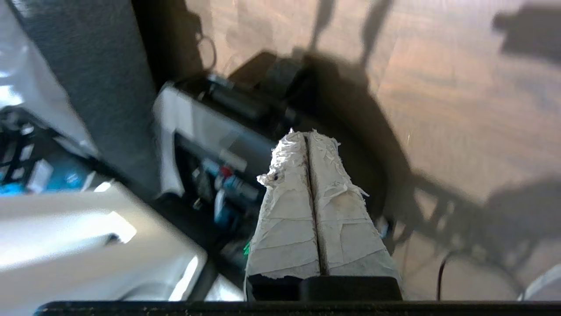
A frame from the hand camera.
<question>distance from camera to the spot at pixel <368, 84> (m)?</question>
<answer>Around 0.524 m.</answer>
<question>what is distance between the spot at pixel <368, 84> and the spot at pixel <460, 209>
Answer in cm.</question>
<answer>About 30.8 cm apart.</answer>
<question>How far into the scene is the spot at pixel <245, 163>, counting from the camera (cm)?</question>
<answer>44.9 cm or so.</answer>
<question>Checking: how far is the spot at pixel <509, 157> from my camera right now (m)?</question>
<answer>Its depth is about 0.452 m.</answer>
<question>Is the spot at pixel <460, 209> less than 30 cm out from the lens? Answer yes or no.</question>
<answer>No</answer>
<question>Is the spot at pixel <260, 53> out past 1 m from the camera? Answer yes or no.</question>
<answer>No</answer>
